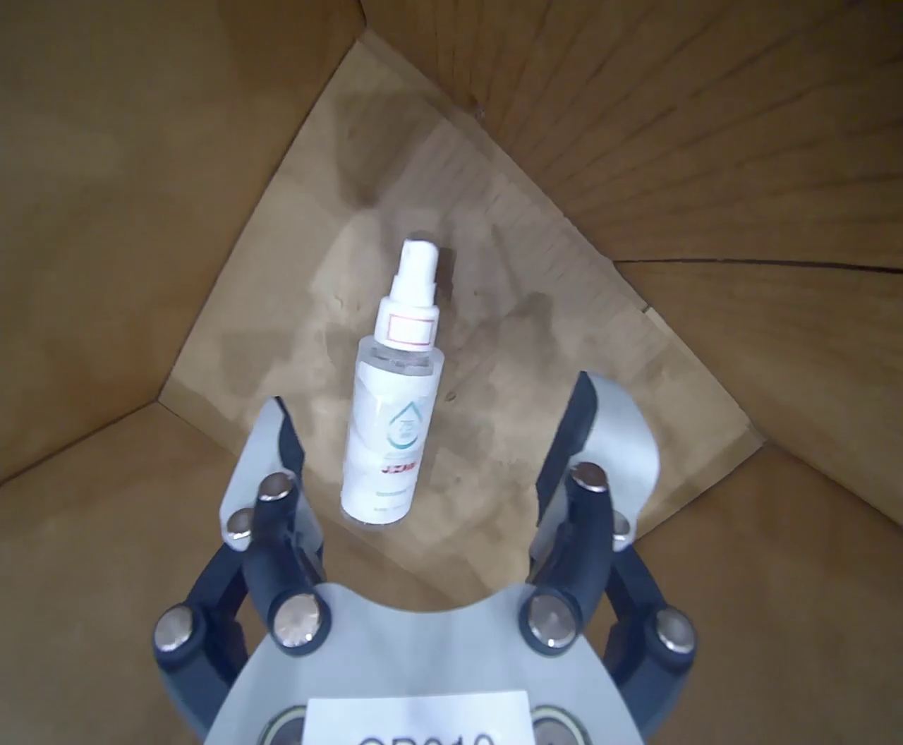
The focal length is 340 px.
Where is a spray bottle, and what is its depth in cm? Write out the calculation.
Location: (395, 395)
Edge pixels: (372, 524), (420, 240)
Size in the image = sqrt((420 - 372)^2 + (524 - 240)^2) = 288 px
Real size: about 12.3 cm
Depth = focal length * real size / size in the image = 340 * 12.3 / 288 = 14.5 cm
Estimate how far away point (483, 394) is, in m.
0.180
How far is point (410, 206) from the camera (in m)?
0.150
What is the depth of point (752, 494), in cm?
16.5
